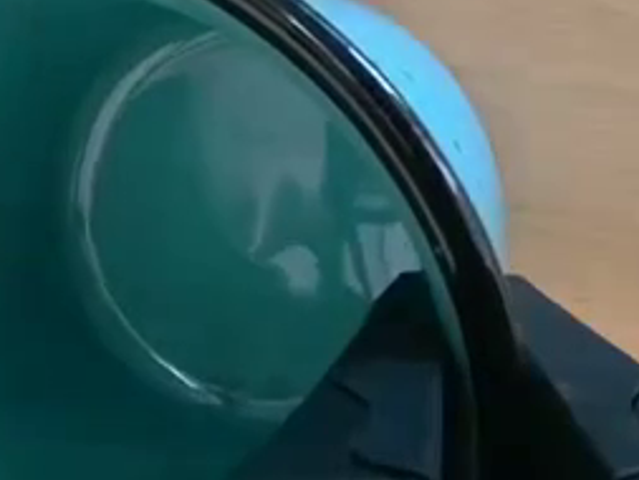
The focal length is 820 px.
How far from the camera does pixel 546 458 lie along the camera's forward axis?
75 millimetres

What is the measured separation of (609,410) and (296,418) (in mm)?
26

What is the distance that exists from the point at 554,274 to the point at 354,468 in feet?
0.42

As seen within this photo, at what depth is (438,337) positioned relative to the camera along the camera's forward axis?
0.08 meters

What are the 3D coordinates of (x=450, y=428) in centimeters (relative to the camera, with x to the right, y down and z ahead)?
(1.3, 1.8, 8.2)

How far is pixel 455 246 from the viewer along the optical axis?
0.08 meters

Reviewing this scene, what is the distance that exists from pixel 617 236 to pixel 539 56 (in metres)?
0.04

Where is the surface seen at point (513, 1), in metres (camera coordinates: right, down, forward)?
(0.044, -0.054, 0.179)

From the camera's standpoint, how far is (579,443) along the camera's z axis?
0.07m

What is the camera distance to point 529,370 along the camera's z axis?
8.0 centimetres

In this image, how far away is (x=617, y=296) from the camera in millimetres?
176

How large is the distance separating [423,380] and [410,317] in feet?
0.06

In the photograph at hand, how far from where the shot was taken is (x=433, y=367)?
0.08 m

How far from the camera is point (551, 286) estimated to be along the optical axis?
180 mm

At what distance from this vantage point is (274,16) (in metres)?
0.08

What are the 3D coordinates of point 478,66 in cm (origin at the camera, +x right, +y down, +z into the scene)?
(3.6, -3.9, 18.2)
